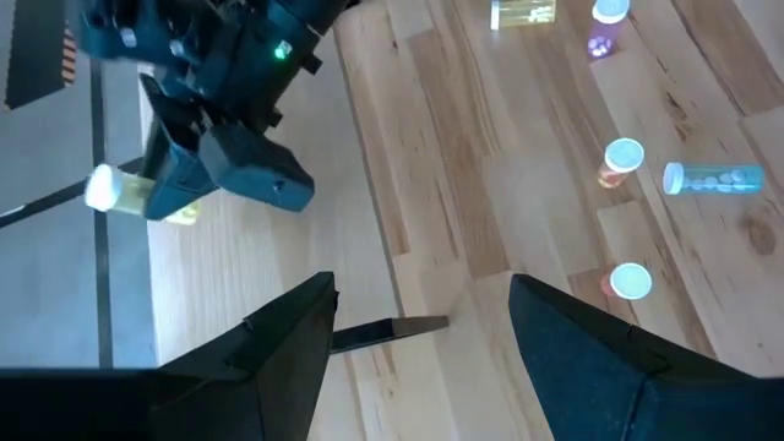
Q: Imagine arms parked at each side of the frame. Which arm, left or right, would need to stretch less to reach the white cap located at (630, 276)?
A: Right.
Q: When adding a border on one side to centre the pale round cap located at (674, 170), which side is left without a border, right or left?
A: Left.
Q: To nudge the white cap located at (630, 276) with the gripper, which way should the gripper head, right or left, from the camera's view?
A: Right.
